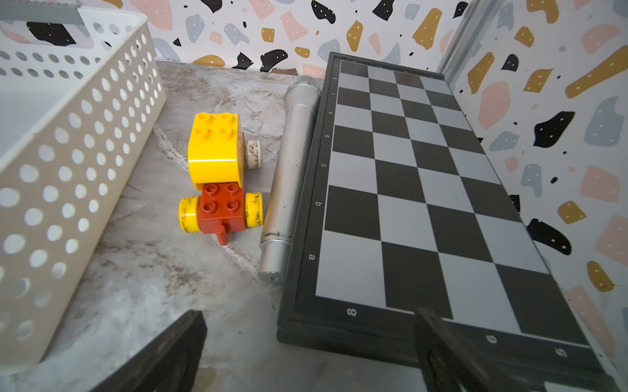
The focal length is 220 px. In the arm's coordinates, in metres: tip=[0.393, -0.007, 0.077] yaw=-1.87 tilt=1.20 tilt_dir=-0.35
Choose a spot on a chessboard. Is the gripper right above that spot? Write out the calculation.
Chessboard: at (309, 318)
Going straight down, the gripper lands at: (304, 333)
Gap right in the picture ≈ 0.002 m
Gap up in the picture ≈ 0.006 m
Picture right, in the arm's axes = (cos(yaw), sin(yaw)) = (cos(-1.87), sin(-1.87)) = (-0.295, -0.956)
Picture up, in the arm's axes = (-sin(yaw), cos(yaw)) = (0.956, -0.295)
Move = gap right × picture right + gap up × picture up = 0.002 × (-0.295, -0.956) + 0.006 × (0.956, -0.295) = (0.005, -0.004) m
Goal = tip + move = (0.393, -0.007) + (0.005, -0.004) = (0.398, -0.011) m
Length of the move = √(0.005² + (-0.004)²) = 0.006 m
Lined up (within 0.02 m)? 0.006 < 0.02, so yes
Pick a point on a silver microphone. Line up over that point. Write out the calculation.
Silver microphone: at (289, 176)
Going straight down, the gripper lands at: (304, 333)
Gap right in the picture ≈ -0.015 m
Gap up in the picture ≈ 0.109 m
Picture right, in the arm's axes = (cos(yaw), sin(yaw)) = (cos(-1.87), sin(-1.87)) = (-0.295, -0.956)
Picture up, in the arm's axes = (-sin(yaw), cos(yaw)) = (0.956, -0.295)
Move = gap right × picture right + gap up × picture up = -0.015 × (-0.295, -0.956) + 0.109 × (0.956, -0.295) = (0.109, -0.018) m
Goal = tip + move = (0.393, -0.007) + (0.109, -0.018) = (0.502, -0.025) m
Length of the move = √(0.109² + (-0.018)²) = 0.110 m
Lined up to begin with (within 0.02 m)? 0.110 ≥ 0.02, so no
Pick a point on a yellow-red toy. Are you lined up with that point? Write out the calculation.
Yellow-red toy: at (217, 176)
Going straight down, the gripper lands at: (304, 333)
Gap right in the picture ≈ -0.065 m
Gap up in the picture ≈ 0.085 m
Picture right, in the arm's axes = (cos(yaw), sin(yaw)) = (cos(-1.87), sin(-1.87)) = (-0.295, -0.956)
Picture up, in the arm's axes = (-sin(yaw), cos(yaw)) = (0.956, -0.295)
Move = gap right × picture right + gap up × picture up = -0.065 × (-0.295, -0.956) + 0.085 × (0.956, -0.295) = (0.100, 0.037) m
Goal = tip + move = (0.393, -0.007) + (0.100, 0.037) = (0.493, 0.030) m
Length of the move = √(0.100² + 0.037²) = 0.107 m
Lined up (within 0.02 m)? 0.107 ≥ 0.02, so no
